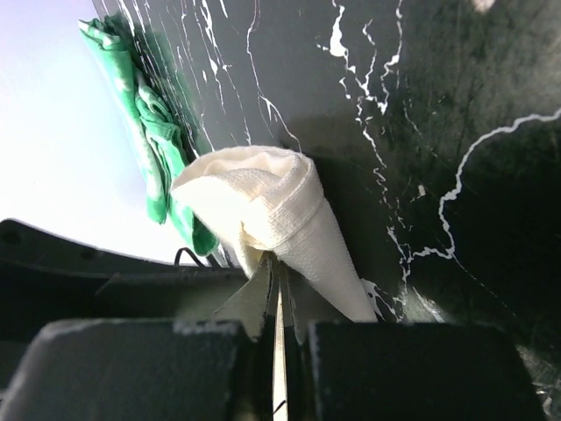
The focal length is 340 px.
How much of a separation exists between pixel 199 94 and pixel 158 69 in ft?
0.34

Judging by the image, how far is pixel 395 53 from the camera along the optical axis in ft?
0.22

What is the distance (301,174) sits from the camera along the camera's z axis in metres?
0.11

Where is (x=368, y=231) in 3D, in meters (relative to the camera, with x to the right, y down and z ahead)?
(0.026, 0.005, 0.107)

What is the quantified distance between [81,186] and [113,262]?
53.9 centimetres

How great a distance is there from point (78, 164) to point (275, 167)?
1.958 ft

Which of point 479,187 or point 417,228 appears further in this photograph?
point 417,228

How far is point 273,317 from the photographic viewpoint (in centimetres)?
7.9

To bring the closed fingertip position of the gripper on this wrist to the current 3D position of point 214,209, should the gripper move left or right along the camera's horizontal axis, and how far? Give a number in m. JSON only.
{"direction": "left", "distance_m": 0.024}

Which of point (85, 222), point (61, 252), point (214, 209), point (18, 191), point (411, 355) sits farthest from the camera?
point (85, 222)

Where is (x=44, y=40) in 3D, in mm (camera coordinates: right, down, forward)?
(-348, -252, 493)

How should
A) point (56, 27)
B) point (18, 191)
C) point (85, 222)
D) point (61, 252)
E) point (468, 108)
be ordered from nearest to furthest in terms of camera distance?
point (468, 108)
point (61, 252)
point (56, 27)
point (18, 191)
point (85, 222)

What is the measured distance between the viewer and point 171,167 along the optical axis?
36.8cm

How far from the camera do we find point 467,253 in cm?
7.5

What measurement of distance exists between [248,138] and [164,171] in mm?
256

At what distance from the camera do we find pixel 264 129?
144 millimetres

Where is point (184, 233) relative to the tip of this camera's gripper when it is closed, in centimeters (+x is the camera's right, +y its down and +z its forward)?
(-11.3, 0.3, 24.8)

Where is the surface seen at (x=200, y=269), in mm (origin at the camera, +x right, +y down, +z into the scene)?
(-40, 27, 165)

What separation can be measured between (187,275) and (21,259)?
0.07 m

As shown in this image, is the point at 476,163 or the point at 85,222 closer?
the point at 476,163

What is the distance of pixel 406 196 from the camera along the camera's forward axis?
0.278 feet

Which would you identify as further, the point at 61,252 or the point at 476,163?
the point at 61,252

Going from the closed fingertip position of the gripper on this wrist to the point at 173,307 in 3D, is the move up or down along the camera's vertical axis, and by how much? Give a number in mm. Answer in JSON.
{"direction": "down", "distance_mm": 28}

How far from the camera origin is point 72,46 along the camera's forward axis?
1.677 ft

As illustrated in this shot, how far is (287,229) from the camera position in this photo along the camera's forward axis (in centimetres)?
10.8

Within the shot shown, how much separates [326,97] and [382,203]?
3.3cm

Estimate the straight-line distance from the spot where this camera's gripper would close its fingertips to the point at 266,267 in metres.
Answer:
0.03
